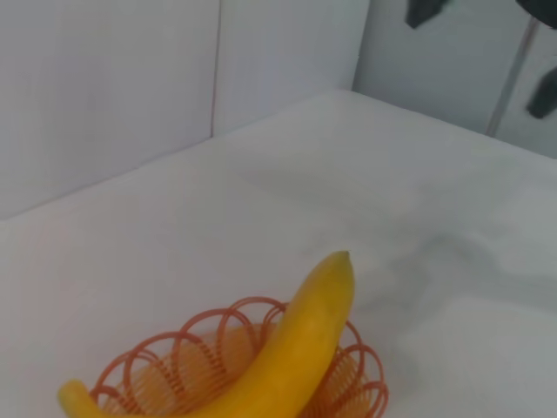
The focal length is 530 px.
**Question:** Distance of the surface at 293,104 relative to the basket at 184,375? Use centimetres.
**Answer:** 57.2 centimetres

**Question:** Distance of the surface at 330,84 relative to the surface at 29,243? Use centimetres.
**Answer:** 58.1 centimetres

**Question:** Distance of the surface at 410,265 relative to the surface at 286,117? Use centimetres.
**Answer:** 35.6 centimetres

